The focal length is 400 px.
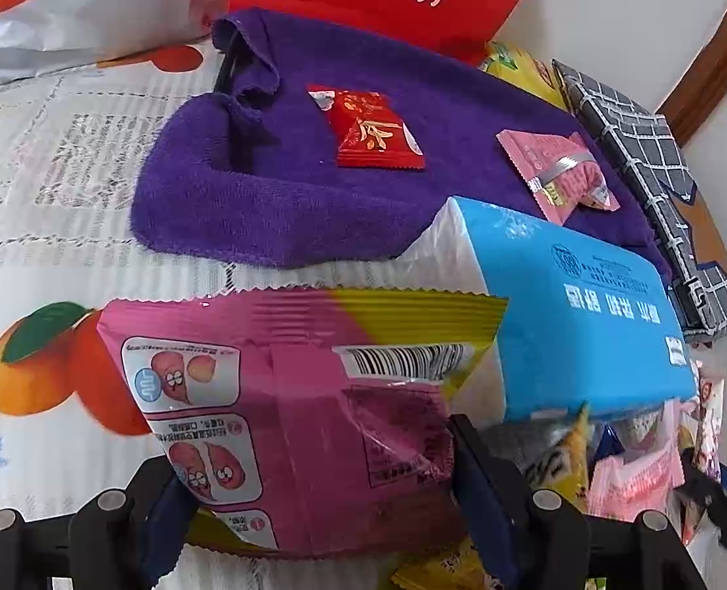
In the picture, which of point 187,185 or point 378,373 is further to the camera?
point 187,185

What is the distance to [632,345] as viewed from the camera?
0.143 meters

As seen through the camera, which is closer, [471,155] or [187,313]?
[187,313]

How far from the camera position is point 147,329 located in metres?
0.076

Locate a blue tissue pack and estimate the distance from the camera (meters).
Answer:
[571,314], 0.134 meters

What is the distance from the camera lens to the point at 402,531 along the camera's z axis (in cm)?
9.6

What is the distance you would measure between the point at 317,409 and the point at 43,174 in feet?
0.626

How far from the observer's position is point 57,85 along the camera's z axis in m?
0.186

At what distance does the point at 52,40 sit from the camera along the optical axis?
171mm

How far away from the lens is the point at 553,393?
11.7 centimetres

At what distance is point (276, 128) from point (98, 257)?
125mm

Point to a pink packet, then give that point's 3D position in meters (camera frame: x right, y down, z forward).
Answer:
(558,170), at (0.145, -0.092, 0.261)

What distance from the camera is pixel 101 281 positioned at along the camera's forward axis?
0.454 ft

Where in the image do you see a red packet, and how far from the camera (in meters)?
[375,131], 0.216 meters

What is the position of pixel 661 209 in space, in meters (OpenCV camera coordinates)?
(0.275, -0.082, 0.288)

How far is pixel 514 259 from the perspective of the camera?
0.136 metres

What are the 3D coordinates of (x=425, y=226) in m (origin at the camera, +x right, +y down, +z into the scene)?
(0.027, -0.030, 0.173)

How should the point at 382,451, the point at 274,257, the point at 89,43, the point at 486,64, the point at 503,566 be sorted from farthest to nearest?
the point at 486,64 > the point at 89,43 > the point at 274,257 > the point at 382,451 > the point at 503,566

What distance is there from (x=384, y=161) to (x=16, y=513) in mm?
227

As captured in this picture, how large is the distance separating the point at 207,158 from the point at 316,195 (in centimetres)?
4.6

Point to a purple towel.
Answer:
(303, 177)
